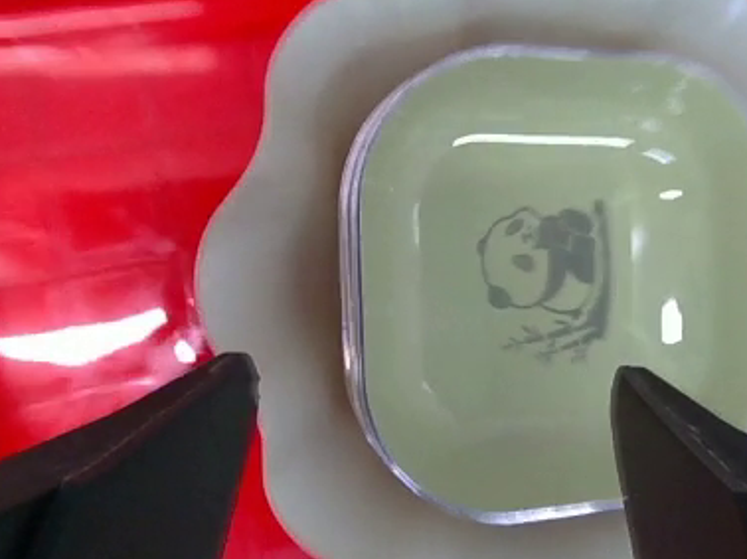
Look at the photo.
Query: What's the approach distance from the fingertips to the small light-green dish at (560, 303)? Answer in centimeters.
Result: 10.5 centimeters
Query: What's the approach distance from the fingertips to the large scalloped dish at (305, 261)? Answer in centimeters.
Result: 7.2 centimeters
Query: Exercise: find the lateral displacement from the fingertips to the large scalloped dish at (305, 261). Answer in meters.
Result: 0.041 meters to the left
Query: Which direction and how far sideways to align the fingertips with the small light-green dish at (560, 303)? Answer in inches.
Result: 1.7 inches to the right
